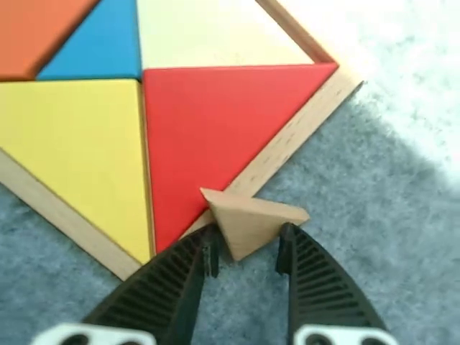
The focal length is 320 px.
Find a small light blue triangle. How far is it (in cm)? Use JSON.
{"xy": [100, 47], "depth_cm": 11.2}
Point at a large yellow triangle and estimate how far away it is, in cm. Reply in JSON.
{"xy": [72, 144], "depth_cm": 11.5}
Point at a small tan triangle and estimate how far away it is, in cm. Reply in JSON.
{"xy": [251, 220], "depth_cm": 11.4}
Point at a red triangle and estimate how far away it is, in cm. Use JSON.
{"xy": [215, 121], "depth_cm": 11.8}
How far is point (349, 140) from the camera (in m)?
0.128
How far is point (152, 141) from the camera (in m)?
0.118
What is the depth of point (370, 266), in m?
0.134
